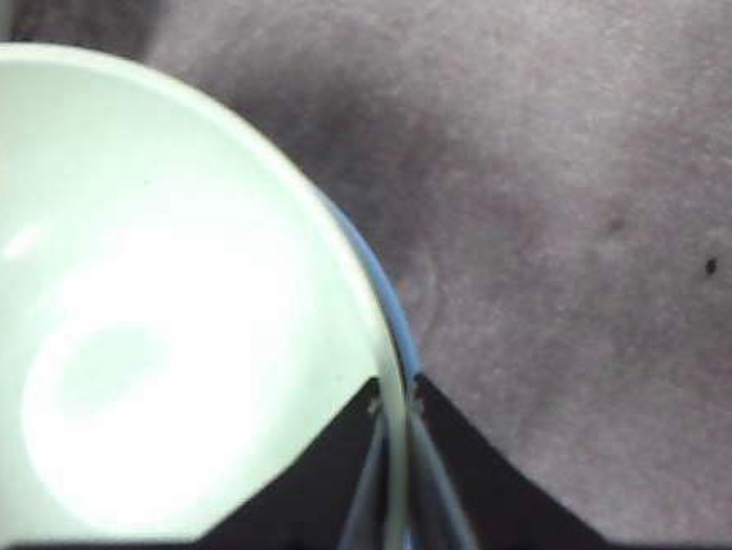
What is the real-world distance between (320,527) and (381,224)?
0.123 m

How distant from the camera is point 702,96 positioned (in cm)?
18.6

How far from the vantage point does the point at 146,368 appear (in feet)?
0.570

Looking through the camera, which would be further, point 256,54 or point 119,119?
point 256,54

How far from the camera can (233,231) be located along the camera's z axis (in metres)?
0.158

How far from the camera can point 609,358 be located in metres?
0.184

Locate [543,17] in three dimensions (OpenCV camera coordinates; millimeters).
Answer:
(47, -68, 196)

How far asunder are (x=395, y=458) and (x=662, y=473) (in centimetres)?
9.3

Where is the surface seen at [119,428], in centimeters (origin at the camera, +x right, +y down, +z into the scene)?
(-5.5, 3.5, 17.4)

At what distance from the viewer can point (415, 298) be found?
19.5 centimetres

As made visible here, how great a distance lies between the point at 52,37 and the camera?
0.224 meters

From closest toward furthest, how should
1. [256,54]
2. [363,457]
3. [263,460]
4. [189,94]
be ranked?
[363,457], [189,94], [263,460], [256,54]

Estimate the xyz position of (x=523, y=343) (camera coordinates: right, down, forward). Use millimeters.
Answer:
(40, 17, 189)

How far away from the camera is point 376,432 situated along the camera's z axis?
0.110 metres

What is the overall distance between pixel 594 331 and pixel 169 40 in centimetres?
14.2

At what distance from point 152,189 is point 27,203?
27mm

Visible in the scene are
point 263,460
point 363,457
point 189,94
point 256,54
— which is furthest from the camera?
point 256,54

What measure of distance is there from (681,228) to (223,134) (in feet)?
0.378

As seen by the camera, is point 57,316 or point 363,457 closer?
point 363,457

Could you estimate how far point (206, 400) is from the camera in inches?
6.78

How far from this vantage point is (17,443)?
0.569ft

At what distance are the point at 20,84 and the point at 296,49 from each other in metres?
0.090

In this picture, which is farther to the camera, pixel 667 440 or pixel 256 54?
pixel 256 54
